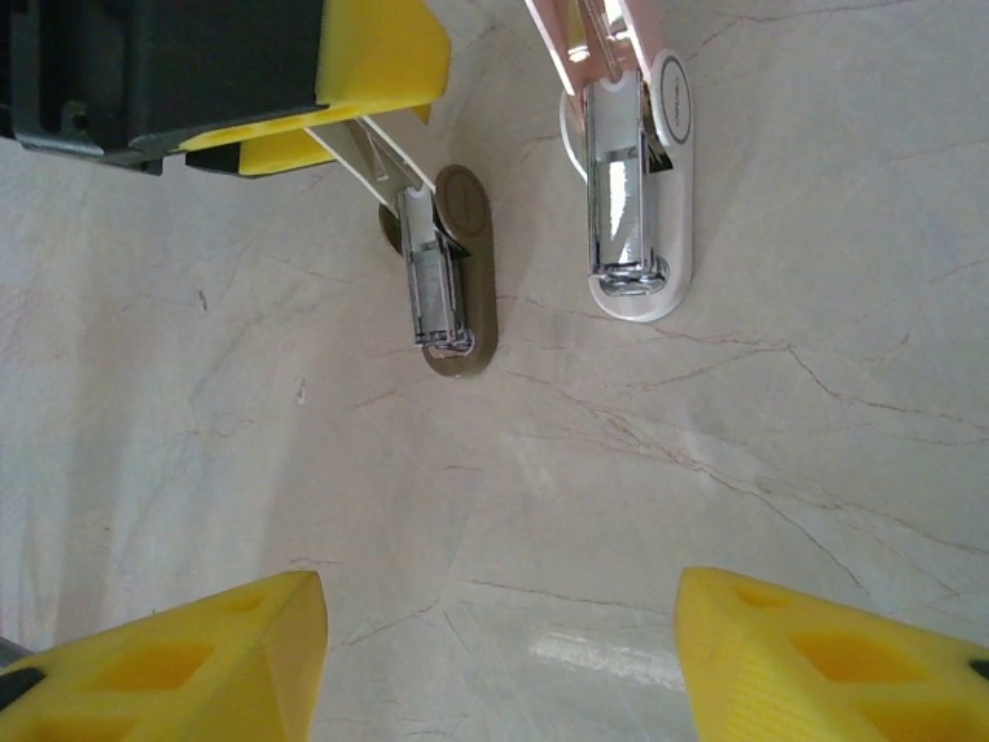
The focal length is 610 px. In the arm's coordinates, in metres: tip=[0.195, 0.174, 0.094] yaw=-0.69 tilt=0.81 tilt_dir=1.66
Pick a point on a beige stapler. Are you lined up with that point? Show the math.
Beige stapler: pixel (458, 294)
Going straight down, the gripper lands at: (685, 525)
Offset right in the picture ~ -0.065 m
Offset up in the picture ~ 0.068 m
Picture right, in the arm's axes = (cos(yaw), sin(yaw)) = (cos(-0.69), sin(-0.69)) = (0.771, -0.637)
Picture up, in the arm's axes = (-sin(yaw), cos(yaw)) = (0.637, 0.771)
Move = offset right * picture right + offset up * picture up = -0.065 * (0.771, -0.637) + 0.068 * (0.637, 0.771) = (-0.007, 0.094) m
New position = tip + move = (0.195, 0.174) + (-0.007, 0.094) = (0.188, 0.268) m
Distance to move = sqrt((-0.007)**2 + 0.094**2) = 0.094 m
Lined up (within 0.02 m)? 0.094 >= 0.02, so no
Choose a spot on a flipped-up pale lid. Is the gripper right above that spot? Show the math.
Flipped-up pale lid: pixel (363, 159)
Going straight down, the gripper lands at: (685, 525)
Offset right in the picture ~ -0.078 m
Offset up in the picture ~ 0.105 m
Picture right, in the arm's axes = (cos(yaw), sin(yaw)) = (cos(-0.69), sin(-0.69)) = (0.771, -0.637)
Picture up, in the arm's axes = (-sin(yaw), cos(yaw)) = (0.637, 0.771)
Move = offset right * picture right + offset up * picture up = -0.078 * (0.771, -0.637) + 0.105 * (0.637, 0.771) = (0.007, 0.131) m
New position = tip + move = (0.195, 0.174) + (0.007, 0.131) = (0.202, 0.305) m
Distance to move = sqrt(0.007**2 + 0.131**2) = 0.131 m
Lined up (within 0.02 m)? 0.131 >= 0.02, so no
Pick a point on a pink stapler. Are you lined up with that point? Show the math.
Pink stapler: pixel (631, 201)
Going straight down, the gripper lands at: (685, 525)
Offset right in the picture ~ -0.003 m
Offset up in the picture ~ 0.083 m
Picture right, in the arm's axes = (cos(yaw), sin(yaw)) = (cos(-0.69), sin(-0.69)) = (0.771, -0.637)
Picture up, in the arm's axes = (-sin(yaw), cos(yaw)) = (0.637, 0.771)
Move = offset right * picture right + offset up * picture up = -0.003 * (0.771, -0.637) + 0.083 * (0.637, 0.771) = (0.051, 0.066) m
New position = tip + move = (0.195, 0.174) + (0.051, 0.066) = (0.246, 0.240) m
Distance to move = sqrt(0.051**2 + 0.066**2) = 0.083 m
Lined up (within 0.02 m)? 0.083 >= 0.02, so no
